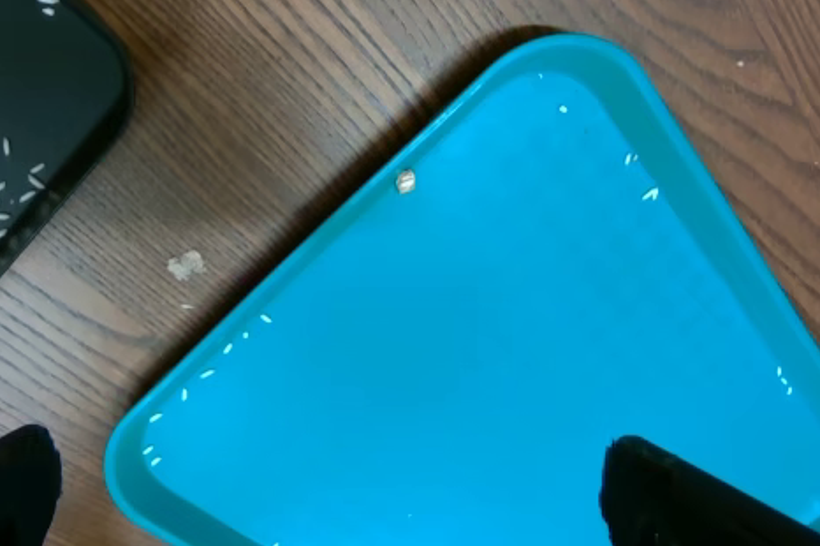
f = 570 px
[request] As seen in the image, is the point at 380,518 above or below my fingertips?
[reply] In the image, the point at 380,518 is below the fingertips.
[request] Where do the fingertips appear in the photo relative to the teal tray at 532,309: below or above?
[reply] In the photo, the fingertips are below the teal tray at 532,309.
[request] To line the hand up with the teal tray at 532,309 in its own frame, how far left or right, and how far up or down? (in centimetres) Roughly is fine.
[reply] Aligning the claw with the teal tray at 532,309 in the gripper's own frame takes 10 cm to the right and 7 cm down.
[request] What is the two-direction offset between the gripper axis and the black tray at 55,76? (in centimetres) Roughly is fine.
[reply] You'd move 10 cm to the left and 4 cm up.
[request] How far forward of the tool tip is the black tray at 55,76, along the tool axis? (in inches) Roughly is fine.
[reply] Estimated 6 in.
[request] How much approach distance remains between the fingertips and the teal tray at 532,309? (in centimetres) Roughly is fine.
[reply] Still 17 cm.
